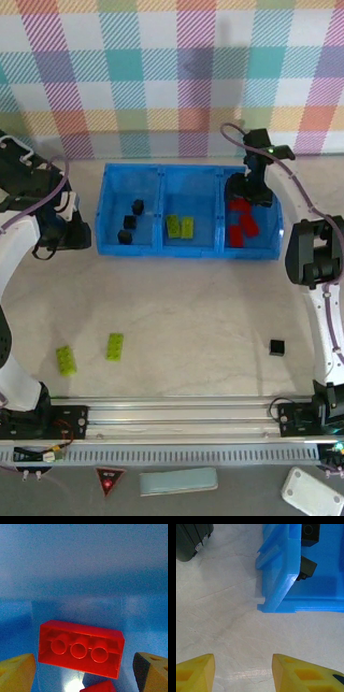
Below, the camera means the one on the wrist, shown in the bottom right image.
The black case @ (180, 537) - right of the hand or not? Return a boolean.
false
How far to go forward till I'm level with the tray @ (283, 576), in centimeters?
roughly 3.7 centimeters
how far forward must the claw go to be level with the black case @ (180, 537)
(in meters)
roughly 0.073 meters
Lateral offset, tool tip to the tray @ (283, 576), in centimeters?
right: 3.1 centimeters
